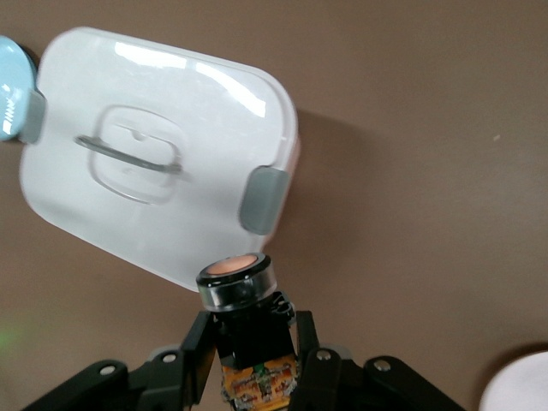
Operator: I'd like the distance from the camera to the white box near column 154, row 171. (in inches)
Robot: 14.0 in
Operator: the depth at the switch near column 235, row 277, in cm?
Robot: 13.8 cm
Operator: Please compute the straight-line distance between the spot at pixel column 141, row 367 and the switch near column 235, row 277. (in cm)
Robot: 4.7 cm
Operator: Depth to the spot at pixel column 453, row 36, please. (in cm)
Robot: 39.5 cm
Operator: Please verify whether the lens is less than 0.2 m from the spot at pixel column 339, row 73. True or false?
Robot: false
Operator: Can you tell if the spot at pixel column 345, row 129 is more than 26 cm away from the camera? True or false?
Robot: true
